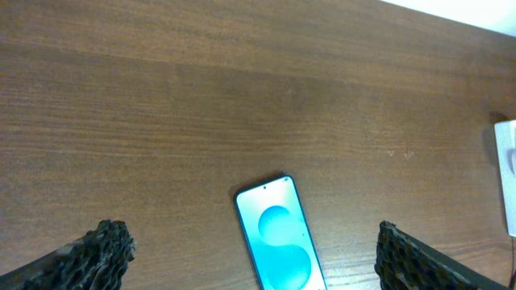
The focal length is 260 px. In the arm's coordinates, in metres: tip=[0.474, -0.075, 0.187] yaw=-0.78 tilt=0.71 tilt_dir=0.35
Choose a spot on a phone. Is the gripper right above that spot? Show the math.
Phone: pixel (268, 204)
Where the gripper would land: (193, 207)
Offset right in the image ≈ 0.081 m
Offset up in the image ≈ 0.003 m
Image right, in the arm's axes = (cos(yaw), sin(yaw)) = (cos(-0.78), sin(-0.78)) = (0.711, -0.703)
Image up, in the arm's axes = (-sin(yaw), cos(yaw)) = (0.703, 0.711)
Move = offset right × image right + offset up × image up = 0.081 × (0.711, -0.703) + 0.003 × (0.703, 0.711) = (0.060, -0.055) m
New position = tip + move = (0.474, -0.075) + (0.060, -0.055) = (0.534, -0.130) m
Length of the move = √(0.060² + (-0.055)²) = 0.081 m
Lined up (within 0.02 m)? 0.081 ≥ 0.02, so no
